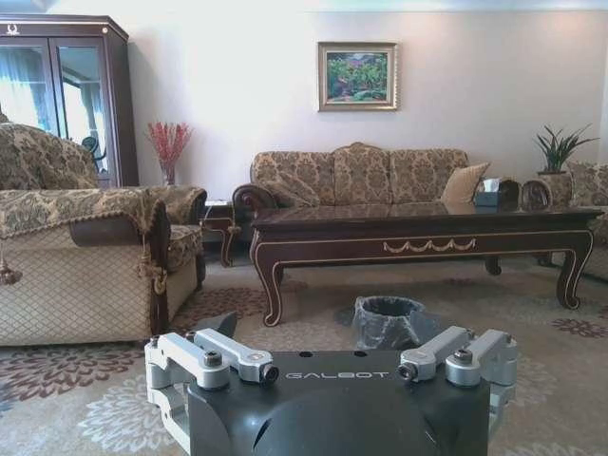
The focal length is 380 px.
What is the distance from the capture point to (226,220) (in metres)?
2.912

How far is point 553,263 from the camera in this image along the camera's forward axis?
2.676m

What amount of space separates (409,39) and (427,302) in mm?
2770

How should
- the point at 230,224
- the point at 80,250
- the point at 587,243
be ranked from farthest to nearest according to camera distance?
the point at 230,224, the point at 587,243, the point at 80,250

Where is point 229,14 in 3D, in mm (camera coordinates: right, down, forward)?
(-708, -2041, 3466)

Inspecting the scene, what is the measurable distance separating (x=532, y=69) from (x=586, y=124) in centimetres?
81.3

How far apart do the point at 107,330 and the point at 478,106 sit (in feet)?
12.322

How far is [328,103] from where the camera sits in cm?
363.8

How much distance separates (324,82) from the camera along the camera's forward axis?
11.823ft

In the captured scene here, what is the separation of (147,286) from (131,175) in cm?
228.9

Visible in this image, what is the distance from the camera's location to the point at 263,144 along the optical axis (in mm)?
3660

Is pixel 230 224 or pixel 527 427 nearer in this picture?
pixel 527 427

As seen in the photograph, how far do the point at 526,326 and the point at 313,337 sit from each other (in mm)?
970

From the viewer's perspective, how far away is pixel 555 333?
159.5 centimetres

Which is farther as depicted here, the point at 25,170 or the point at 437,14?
the point at 437,14

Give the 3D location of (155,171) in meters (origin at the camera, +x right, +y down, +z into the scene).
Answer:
(-1.452, -0.597, 3.611)

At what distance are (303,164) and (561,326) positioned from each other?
2344 millimetres

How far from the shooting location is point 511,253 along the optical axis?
1.811 meters

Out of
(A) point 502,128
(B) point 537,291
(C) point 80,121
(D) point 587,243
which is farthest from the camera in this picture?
(A) point 502,128

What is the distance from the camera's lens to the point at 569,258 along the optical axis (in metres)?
1.846

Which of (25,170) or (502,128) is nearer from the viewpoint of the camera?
(25,170)

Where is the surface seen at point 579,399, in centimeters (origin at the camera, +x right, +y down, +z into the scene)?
(83.3, 50.7, 112.6)

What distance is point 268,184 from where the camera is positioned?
9.597ft
